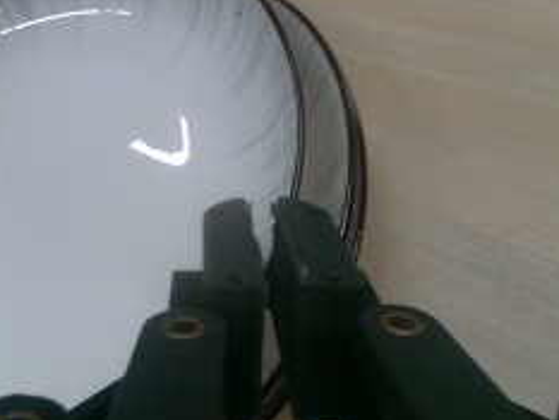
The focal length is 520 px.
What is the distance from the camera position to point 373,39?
0.190 m

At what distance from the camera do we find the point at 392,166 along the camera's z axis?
0.547 feet

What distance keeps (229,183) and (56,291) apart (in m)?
0.069

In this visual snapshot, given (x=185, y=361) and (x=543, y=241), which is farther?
(x=543, y=241)

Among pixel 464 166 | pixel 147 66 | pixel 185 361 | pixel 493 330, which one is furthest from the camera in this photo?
pixel 147 66

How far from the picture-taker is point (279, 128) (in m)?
0.152

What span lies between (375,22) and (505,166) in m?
0.072

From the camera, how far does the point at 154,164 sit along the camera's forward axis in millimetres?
176

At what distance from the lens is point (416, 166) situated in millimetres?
164

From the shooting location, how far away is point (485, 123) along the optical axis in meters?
0.164

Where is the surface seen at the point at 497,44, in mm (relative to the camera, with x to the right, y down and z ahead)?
(68, -53, 174)

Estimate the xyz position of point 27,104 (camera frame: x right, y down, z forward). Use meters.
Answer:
(-0.101, -0.042, 0.197)

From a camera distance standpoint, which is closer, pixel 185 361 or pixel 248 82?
pixel 185 361

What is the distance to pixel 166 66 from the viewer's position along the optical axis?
0.603ft

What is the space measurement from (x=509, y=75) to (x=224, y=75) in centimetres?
8.8

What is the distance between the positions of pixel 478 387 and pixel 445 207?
102mm

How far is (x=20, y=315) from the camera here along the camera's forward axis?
16.7cm

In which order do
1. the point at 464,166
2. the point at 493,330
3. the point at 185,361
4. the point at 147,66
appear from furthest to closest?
1. the point at 147,66
2. the point at 464,166
3. the point at 493,330
4. the point at 185,361

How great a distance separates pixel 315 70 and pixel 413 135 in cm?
4.9

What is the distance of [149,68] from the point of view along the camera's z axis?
7.35 inches

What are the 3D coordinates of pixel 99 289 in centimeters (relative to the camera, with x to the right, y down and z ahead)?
(-5.9, 2.6, 16.4)

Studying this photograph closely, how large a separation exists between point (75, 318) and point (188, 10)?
0.362 ft

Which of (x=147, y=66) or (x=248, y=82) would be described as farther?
(x=147, y=66)
